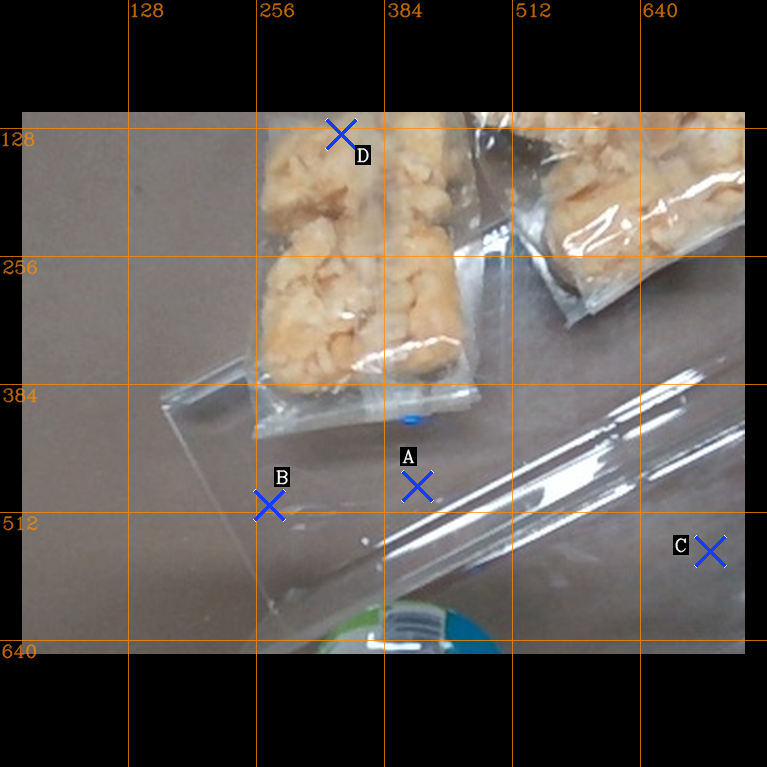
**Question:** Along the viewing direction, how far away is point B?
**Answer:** 28.8 cm

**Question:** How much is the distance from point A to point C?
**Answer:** 10.6 cm

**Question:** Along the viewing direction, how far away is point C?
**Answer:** 27.4 cm

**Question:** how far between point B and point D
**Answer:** 12.6 cm

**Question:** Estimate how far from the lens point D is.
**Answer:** 26.6 cm

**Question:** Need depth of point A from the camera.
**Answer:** 28.4 cm

